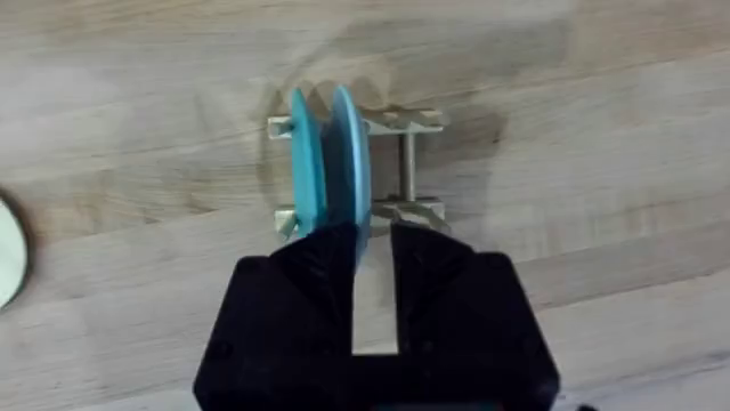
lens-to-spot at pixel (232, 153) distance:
12.2 inches
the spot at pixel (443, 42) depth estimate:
12.1 inches
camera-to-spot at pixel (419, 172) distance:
12.7 inches
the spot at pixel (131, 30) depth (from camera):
11.5 inches
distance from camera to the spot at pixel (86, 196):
12.1 inches
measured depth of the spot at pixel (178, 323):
13.0 inches
